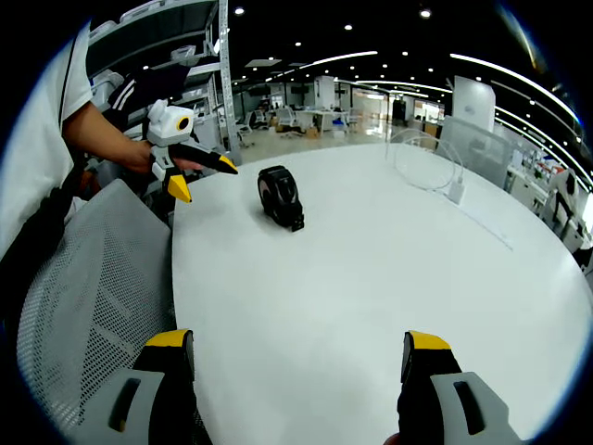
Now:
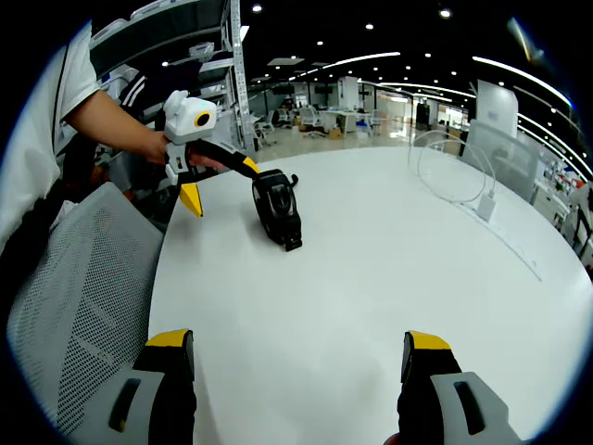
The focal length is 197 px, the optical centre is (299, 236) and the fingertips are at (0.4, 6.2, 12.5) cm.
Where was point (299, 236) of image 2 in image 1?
[302, 219]
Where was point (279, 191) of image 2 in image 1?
[286, 182]
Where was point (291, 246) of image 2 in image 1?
[296, 227]
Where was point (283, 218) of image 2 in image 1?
[288, 205]
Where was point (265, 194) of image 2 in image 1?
[273, 185]
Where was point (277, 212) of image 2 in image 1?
[284, 200]
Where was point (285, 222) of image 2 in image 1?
[291, 208]
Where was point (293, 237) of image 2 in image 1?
[297, 220]
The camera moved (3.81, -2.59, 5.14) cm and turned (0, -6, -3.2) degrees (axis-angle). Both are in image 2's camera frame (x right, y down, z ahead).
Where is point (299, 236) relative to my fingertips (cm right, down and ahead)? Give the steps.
Same point in image 1: (302, 219)
Lens distortion: small
With the camera's turn undone = (302, 219) rotated by (0, 6, 3.2) degrees = (324, 220)
Parallax in x = 324 - 299 = 25 px
Pixels from centre = 324 - 299 = 25 px
Depth = (focal length * move right - pixels from centre * move ahead) / parallax = (197 * 3.81 - 25 * 5.14) / 25 = (750.57 - 128.5) / 25 = 622.07 / 25 = 24.9 cm
Right of the camera = (x - centre x) * depth / focal length = (299 - 299) * 24.9 / 197 = 0.0 cm
Down from the camera = (y - centre y) * depth / focal length = (236 - 236) * 24.9 / 197 = 0.0 cm
Offset = (right, down, depth) - fingertips = (0.0, 0.0, 24.9) - (0.4, 6.2, 12.5) = (-0.4, -6.2, 12.4) cm
If I closed now, would that point be between the fingertips? no
